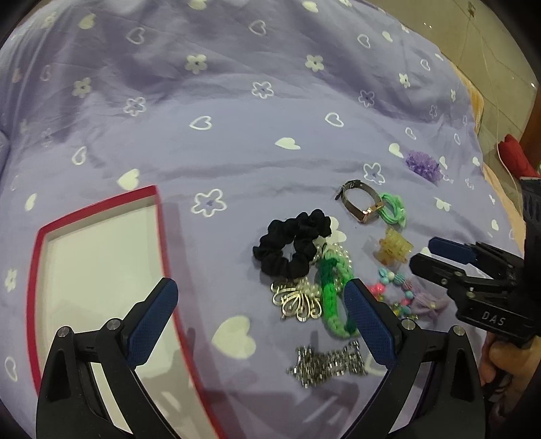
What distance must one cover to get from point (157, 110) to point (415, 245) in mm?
459

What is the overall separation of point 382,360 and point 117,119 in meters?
0.450

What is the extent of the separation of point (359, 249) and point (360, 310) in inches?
5.50

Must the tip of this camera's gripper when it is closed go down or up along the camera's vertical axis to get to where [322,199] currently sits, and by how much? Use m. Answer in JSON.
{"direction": "up", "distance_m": 0.062}

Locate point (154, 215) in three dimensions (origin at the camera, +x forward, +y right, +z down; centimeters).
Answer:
(23.1, -12.9, -0.8)

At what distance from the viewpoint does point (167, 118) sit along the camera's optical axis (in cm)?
30.1

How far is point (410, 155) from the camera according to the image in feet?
1.038

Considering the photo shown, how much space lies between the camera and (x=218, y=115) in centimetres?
31.3

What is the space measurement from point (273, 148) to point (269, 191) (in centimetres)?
7.9

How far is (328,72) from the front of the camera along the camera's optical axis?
0.349 m

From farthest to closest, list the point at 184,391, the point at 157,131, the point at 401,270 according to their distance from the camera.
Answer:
the point at 157,131, the point at 401,270, the point at 184,391

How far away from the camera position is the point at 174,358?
142mm

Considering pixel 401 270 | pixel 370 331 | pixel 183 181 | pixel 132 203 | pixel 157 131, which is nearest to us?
pixel 370 331

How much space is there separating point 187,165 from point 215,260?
148mm

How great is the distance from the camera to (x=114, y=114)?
0.275 m

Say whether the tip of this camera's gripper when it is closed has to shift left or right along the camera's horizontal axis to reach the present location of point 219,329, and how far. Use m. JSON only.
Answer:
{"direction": "left", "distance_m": 0.035}

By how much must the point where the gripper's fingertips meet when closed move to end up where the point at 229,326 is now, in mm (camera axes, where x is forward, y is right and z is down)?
(32, -27, 56)

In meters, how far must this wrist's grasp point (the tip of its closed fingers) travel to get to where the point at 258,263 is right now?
0.071

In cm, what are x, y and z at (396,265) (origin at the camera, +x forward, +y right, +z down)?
(20.2, 15.8, 5.1)

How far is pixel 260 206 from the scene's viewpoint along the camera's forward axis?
0.242 m

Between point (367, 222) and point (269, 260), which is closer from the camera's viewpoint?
point (269, 260)

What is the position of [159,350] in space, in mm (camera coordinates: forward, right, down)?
(144, -91, 115)

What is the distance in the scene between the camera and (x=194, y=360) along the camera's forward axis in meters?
0.140

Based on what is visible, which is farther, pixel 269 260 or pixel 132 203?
pixel 132 203

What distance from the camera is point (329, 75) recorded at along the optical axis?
354 millimetres

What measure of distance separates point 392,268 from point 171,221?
10.31 inches
